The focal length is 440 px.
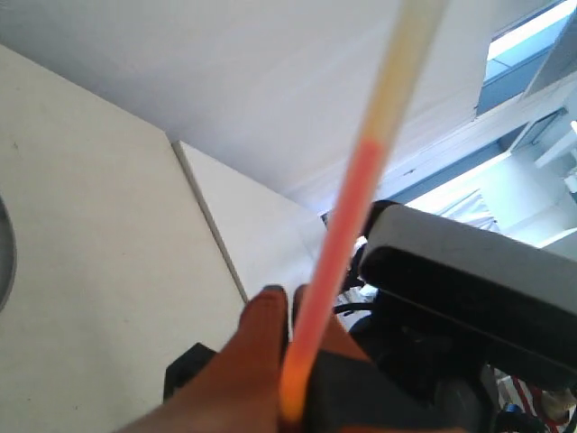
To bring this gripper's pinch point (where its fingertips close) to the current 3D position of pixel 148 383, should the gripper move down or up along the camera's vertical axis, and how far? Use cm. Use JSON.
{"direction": "down", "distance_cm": 18.0}

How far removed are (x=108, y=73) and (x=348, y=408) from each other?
2.928 feet

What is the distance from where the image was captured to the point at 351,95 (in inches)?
49.90

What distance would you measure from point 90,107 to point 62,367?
456 millimetres

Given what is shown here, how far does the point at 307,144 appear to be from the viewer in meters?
1.407

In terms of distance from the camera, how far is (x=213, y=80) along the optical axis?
3.220ft

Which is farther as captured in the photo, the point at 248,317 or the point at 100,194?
the point at 100,194

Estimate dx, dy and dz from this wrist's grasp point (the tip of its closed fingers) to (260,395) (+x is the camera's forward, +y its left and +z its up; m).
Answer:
(-0.052, 0.006, 0.002)

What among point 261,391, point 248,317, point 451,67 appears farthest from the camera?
point 451,67

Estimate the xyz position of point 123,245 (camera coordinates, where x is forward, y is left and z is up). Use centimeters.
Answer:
(61.3, 22.4, -6.8)

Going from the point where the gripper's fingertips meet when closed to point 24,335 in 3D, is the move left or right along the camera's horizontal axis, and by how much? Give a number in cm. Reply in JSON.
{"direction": "left", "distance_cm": 23.5}

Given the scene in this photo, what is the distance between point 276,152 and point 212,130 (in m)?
0.286

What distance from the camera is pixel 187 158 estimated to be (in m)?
0.986

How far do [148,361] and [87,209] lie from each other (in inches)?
8.22

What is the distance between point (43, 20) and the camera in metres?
0.705

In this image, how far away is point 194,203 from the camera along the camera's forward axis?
3.031 feet

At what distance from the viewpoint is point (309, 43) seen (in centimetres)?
100.1

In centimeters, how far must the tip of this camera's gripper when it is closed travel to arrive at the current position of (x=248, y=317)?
2.7

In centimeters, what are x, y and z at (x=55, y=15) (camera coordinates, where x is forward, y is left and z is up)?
(70.7, 36.5, 28.5)

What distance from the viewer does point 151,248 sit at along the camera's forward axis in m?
0.673

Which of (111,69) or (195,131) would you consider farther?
(195,131)

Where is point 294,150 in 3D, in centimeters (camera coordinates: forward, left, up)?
(139.5, -2.3, 14.6)

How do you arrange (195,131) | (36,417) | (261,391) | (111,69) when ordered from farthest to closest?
(195,131), (111,69), (36,417), (261,391)

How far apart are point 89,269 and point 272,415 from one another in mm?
520

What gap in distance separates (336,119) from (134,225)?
2.723ft

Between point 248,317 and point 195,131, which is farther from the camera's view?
point 195,131

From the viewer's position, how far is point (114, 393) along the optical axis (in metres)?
0.456
